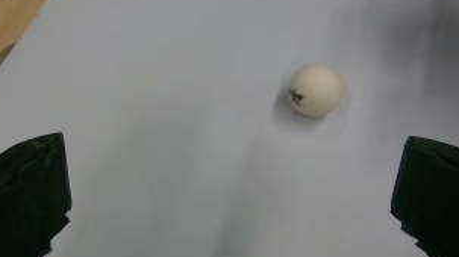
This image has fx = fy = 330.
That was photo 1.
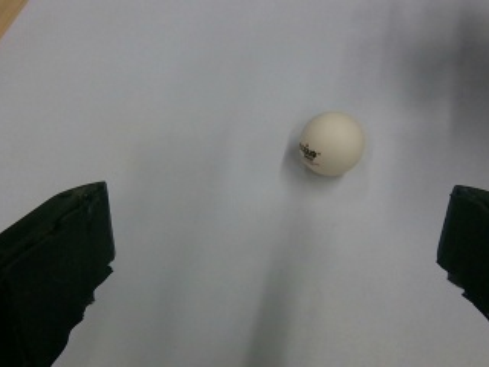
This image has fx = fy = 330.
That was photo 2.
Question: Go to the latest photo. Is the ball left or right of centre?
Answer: Right

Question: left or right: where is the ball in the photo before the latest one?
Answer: Right

